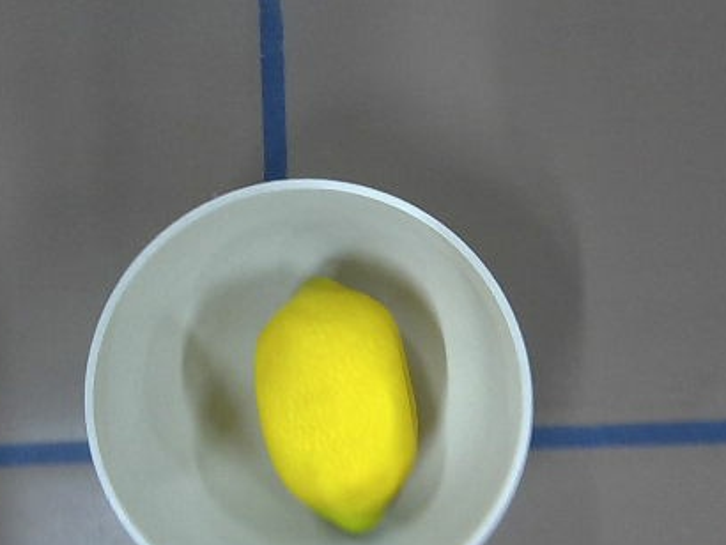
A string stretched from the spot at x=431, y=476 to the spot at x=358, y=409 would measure 2in.
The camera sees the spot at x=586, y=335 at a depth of 13in.
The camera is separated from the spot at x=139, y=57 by 14in.
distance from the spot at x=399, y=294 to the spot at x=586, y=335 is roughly 3in
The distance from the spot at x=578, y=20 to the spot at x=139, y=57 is 7in.
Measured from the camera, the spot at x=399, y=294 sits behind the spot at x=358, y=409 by 2in.
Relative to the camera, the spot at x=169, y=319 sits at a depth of 12in.
